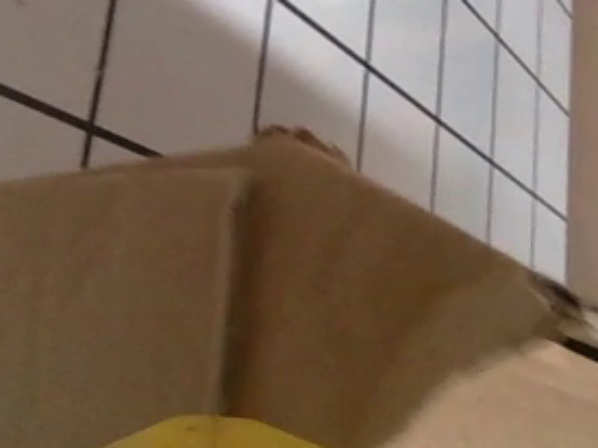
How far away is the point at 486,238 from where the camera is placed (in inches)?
25.28

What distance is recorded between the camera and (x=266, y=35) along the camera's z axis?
401mm

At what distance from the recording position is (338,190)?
0.122m

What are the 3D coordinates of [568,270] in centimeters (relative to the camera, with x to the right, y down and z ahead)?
(24.8, 4.1, 84.0)

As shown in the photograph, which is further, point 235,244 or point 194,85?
point 194,85

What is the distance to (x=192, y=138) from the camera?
0.354m

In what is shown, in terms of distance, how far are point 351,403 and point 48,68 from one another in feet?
0.686

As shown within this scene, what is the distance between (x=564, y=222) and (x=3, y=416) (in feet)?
2.413

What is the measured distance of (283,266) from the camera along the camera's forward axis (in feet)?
0.392

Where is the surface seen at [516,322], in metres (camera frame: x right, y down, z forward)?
(0.028, 0.013, 0.117)

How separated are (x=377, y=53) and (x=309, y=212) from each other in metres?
0.392

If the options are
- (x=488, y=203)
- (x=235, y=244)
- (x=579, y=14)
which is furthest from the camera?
(x=579, y=14)

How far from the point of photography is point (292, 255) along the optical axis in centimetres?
12.0

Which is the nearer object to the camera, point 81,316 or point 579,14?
point 81,316

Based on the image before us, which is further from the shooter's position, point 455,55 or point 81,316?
point 455,55

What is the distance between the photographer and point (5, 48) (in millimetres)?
270

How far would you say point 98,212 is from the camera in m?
0.131

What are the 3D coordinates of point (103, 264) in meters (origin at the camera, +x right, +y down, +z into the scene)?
(-0.030, 0.006, 0.128)

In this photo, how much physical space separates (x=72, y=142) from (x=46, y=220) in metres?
0.167

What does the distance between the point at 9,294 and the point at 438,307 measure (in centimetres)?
6.8

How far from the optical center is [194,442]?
85mm

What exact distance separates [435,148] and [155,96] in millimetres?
276

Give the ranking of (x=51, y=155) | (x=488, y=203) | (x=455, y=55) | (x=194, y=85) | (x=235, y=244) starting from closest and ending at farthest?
(x=235, y=244)
(x=51, y=155)
(x=194, y=85)
(x=455, y=55)
(x=488, y=203)
